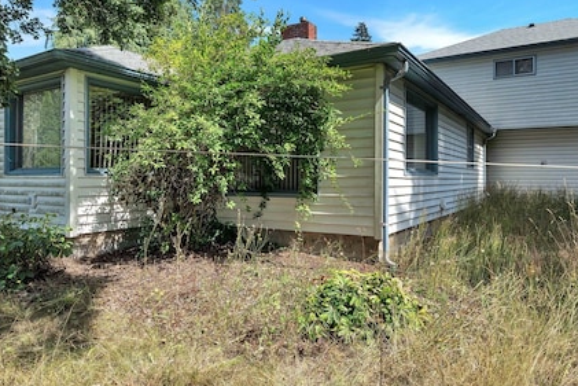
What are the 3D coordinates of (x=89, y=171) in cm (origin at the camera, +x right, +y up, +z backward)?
(-319, 38, -665)

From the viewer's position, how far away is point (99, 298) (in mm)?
4456

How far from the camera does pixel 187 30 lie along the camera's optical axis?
610 centimetres

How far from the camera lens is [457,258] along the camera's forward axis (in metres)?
4.52

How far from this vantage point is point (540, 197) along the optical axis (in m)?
9.84

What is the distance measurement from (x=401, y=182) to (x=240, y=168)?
256 centimetres

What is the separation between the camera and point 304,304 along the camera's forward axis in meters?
3.58

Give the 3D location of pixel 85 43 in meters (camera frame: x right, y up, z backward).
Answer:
(-11.49, 8.64, -23.13)

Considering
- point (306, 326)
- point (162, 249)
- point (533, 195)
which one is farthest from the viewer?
point (533, 195)

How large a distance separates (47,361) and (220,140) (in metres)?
3.07

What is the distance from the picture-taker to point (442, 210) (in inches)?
325

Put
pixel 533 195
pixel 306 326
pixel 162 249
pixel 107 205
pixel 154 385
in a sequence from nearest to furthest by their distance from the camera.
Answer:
pixel 154 385 → pixel 306 326 → pixel 162 249 → pixel 107 205 → pixel 533 195

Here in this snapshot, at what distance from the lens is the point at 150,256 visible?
628cm

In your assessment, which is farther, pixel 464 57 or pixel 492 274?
pixel 464 57

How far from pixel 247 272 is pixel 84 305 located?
5.50ft

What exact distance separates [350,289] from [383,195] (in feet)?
7.46

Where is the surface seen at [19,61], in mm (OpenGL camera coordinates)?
(-4121, 2063, -6372)

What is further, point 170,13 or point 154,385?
point 170,13

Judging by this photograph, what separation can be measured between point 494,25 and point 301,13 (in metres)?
10.1

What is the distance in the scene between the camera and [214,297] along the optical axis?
12.8ft

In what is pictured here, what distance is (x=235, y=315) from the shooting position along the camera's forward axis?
353cm

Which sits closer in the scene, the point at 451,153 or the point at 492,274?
the point at 492,274

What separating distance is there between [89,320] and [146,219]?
273cm
